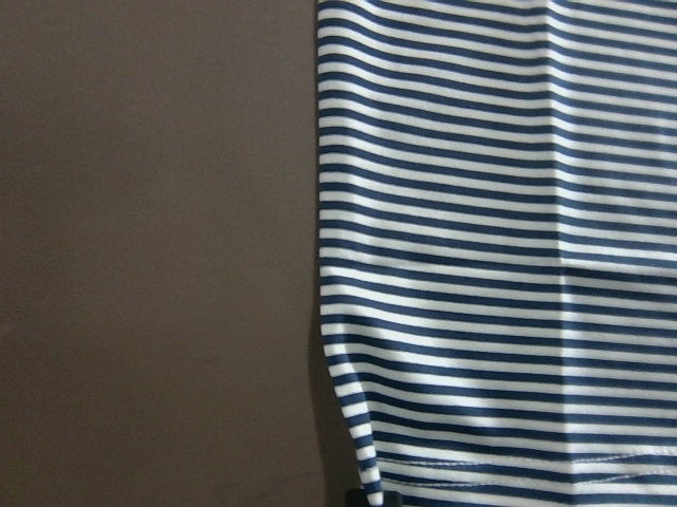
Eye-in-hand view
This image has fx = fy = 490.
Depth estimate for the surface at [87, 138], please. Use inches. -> 6.3
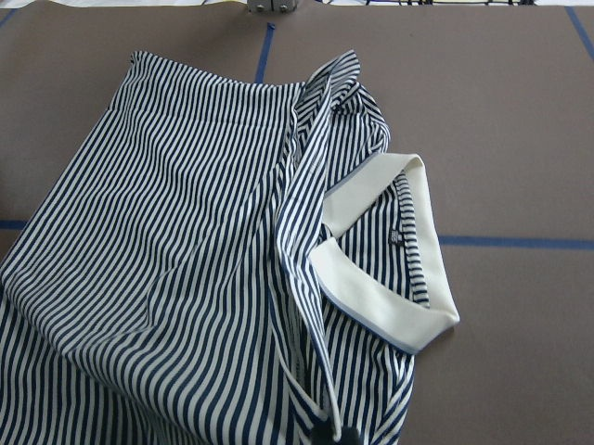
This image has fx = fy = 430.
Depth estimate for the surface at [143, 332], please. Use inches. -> 12.4
